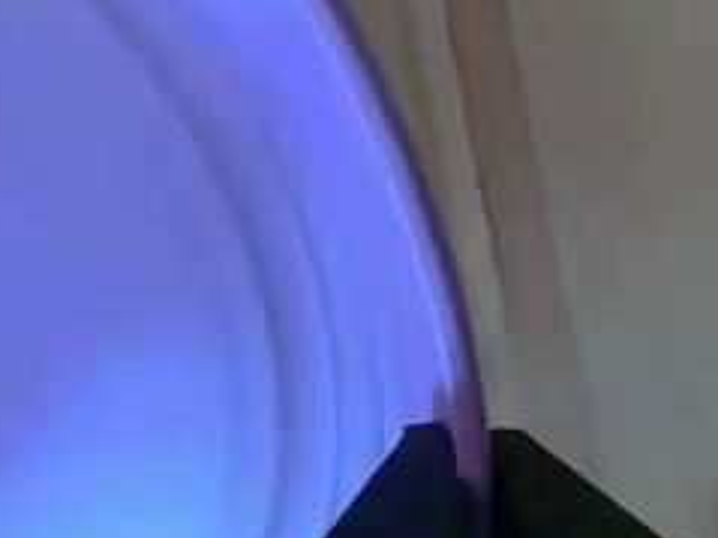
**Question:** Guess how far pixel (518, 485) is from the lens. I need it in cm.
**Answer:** About 8.7 centimetres from the camera.

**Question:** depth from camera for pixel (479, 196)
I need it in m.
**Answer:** About 0.204 metres.

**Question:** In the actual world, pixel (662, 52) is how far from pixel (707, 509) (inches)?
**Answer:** Roughly 4.1 inches in a straight line.

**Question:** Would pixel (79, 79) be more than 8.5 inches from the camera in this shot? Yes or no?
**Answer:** no

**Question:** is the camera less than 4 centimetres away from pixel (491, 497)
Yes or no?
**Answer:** no

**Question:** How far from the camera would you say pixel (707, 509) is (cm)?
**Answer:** About 22.1 centimetres from the camera.

